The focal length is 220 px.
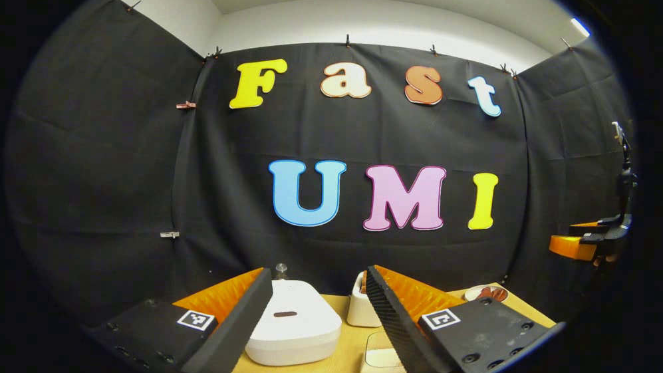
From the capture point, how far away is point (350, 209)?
0.856 metres

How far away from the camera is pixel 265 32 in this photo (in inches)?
35.54

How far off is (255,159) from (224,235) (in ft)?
1.392

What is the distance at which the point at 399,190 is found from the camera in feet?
2.735

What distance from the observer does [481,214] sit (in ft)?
2.490

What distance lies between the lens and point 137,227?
0.601 metres

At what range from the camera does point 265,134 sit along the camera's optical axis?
871mm

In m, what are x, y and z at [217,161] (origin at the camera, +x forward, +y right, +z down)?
(0.864, -0.516, -0.121)

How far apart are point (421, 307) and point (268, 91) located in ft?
3.392

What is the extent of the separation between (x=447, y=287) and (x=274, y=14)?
77.43 inches

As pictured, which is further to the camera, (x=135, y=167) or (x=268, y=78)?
(x=268, y=78)

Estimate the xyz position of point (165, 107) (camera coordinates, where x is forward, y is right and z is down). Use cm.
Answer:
(72.4, -79.2, -41.9)

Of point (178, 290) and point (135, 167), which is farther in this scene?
point (178, 290)

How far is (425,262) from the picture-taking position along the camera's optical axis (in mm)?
779

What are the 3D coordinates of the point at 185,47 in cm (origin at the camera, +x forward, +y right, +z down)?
(72.4, -80.0, -86.9)

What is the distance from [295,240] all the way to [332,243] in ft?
0.512

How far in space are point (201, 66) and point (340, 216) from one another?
122.8cm

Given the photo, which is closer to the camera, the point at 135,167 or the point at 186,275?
the point at 135,167

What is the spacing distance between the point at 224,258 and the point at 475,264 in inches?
45.16

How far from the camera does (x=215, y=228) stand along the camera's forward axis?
0.874 metres

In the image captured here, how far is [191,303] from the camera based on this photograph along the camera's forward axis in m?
0.080
